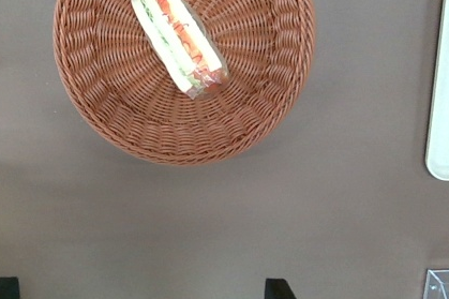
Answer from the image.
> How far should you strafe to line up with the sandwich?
right by 1.6 centimetres
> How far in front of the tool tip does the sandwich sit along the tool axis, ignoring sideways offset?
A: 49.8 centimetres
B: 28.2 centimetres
B: 28.2 centimetres
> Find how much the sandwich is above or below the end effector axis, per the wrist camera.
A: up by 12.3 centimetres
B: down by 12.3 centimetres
A: up by 12.3 centimetres
